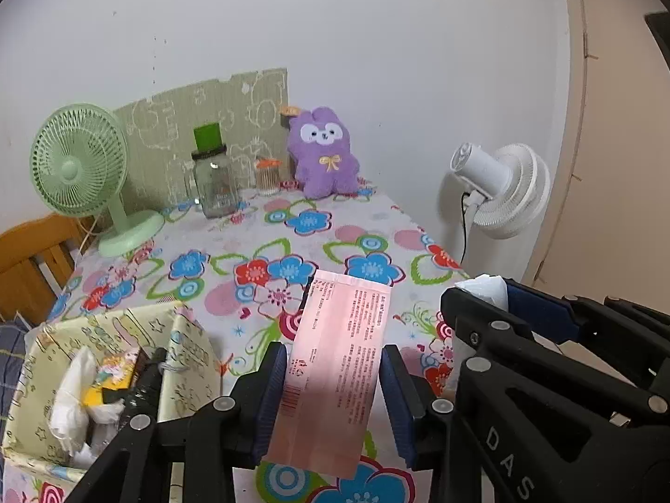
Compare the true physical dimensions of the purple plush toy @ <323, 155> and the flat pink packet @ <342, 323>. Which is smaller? the flat pink packet
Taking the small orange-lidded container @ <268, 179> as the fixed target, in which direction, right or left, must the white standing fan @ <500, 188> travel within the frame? left
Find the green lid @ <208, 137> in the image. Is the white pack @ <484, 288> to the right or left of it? right
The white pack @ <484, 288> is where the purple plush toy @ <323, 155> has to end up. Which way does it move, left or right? right
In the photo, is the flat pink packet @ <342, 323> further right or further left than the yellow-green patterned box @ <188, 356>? right
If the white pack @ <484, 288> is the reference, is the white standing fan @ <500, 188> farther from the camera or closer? farther
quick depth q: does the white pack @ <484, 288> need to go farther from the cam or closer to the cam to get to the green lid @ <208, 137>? farther
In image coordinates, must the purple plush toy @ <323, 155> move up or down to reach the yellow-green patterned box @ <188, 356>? down
